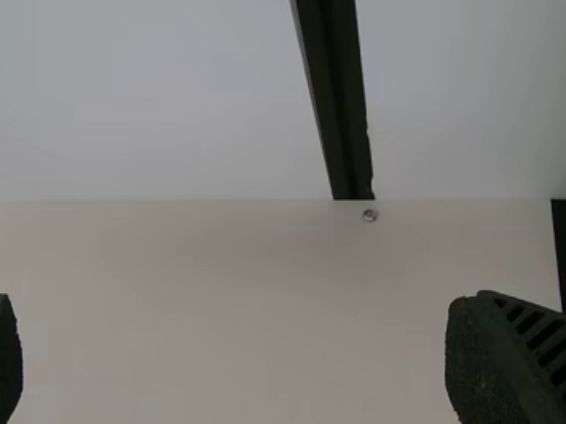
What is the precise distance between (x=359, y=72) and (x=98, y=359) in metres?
0.332

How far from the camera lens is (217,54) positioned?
481mm

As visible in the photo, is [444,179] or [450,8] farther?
[444,179]

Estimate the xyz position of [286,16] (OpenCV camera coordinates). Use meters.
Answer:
(0.002, -0.134, 0.445)

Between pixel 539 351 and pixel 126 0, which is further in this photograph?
pixel 126 0

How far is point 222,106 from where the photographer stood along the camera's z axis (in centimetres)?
52.5

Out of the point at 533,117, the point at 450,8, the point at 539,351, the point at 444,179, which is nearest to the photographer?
the point at 539,351

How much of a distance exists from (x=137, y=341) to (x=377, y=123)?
28.2cm

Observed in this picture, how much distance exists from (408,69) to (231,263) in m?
0.237

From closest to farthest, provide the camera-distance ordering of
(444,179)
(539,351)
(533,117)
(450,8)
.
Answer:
(539,351), (450,8), (533,117), (444,179)

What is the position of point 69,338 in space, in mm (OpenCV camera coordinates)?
(-197, 117, 569)

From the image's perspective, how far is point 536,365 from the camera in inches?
3.41

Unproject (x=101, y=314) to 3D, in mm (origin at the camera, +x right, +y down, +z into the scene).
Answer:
(-170, 96, 578)

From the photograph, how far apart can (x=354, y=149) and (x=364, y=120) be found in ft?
0.119

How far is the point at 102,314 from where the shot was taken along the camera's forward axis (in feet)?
1.895

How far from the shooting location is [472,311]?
102 millimetres

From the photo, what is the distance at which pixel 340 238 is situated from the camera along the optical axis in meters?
0.580

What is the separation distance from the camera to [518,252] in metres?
0.537

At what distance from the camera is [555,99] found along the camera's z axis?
0.472 meters

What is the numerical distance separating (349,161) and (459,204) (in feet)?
0.364

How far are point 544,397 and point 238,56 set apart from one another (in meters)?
0.429

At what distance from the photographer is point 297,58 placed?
1.554 feet
